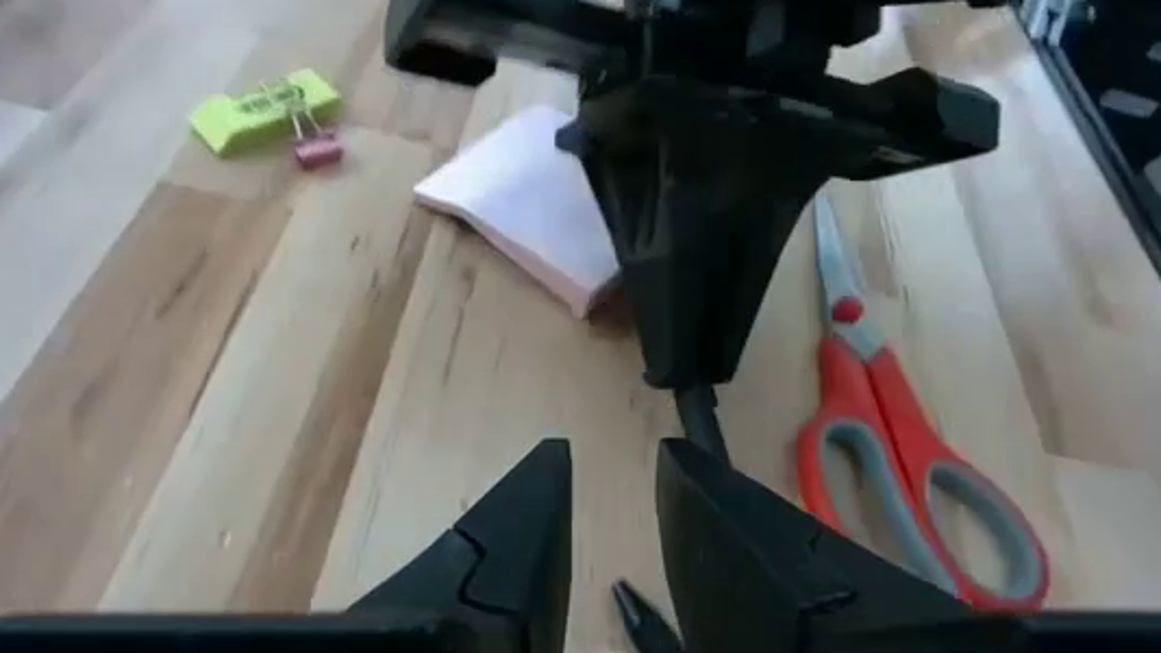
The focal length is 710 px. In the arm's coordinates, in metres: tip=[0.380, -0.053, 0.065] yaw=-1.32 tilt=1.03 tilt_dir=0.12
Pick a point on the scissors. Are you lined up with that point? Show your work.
Scissors: at (870, 423)
Going straight down, the gripper lands at: (532, 628)
Gap right in the image ≈ 0.103 m
Gap up in the image ≈ 0.064 m
Image right, in the arm's axes = (cos(yaw), sin(yaw)) = (cos(-1.32), sin(-1.32)) = (0.248, -0.969)
Image up, in the arm's axes = (-sin(yaw), cos(yaw)) = (0.969, 0.248)
Move = gap right × image right + gap up × image up = 0.103 × (0.248, -0.969) + 0.064 × (0.969, 0.248) = (0.088, -0.084) m
Target = tip + move = (0.380, -0.053) + (0.088, -0.084) = (0.468, -0.137) m
Distance to move = √(0.088² + (-0.084)²) = 0.122 m
Lined up (within 0.02 m)? 0.122 ≥ 0.02, so no
